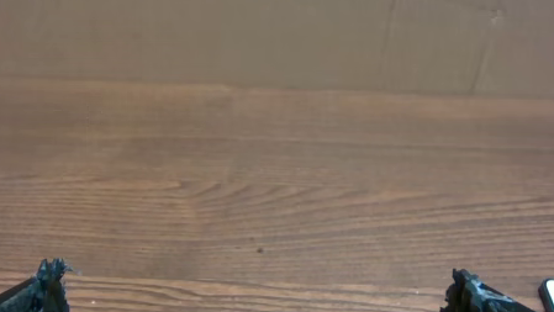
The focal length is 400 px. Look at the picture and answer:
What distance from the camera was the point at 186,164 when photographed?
427mm

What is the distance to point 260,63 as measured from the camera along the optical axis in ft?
1.981

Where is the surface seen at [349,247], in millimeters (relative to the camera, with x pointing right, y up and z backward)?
(60, -76, -336)

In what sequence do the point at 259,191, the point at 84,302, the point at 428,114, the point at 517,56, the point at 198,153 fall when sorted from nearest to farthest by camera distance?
the point at 84,302 → the point at 259,191 → the point at 198,153 → the point at 428,114 → the point at 517,56

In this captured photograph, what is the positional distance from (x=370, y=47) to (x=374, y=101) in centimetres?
8.0

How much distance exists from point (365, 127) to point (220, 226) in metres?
0.256

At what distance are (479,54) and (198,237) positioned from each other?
19.59 inches

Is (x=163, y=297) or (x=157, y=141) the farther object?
(x=157, y=141)

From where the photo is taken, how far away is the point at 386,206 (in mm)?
383

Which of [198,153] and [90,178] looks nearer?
[90,178]

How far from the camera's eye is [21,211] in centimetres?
35.0

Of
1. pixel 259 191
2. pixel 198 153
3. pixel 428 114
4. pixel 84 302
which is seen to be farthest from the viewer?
pixel 428 114

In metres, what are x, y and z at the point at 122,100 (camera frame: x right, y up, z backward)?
(-0.218, 0.078, -0.556)

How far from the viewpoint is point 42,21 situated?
571mm

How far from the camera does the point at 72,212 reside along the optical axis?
0.353 meters

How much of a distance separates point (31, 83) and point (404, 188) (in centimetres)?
55.2

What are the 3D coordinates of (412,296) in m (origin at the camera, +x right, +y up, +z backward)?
(0.099, -0.103, -0.296)

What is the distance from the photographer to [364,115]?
21.57 inches

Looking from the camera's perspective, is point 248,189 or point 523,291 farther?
point 248,189

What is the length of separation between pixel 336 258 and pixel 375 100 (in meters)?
0.330

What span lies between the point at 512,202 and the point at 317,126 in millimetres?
228

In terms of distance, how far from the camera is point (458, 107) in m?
0.585

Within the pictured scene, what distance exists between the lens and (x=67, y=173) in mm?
403
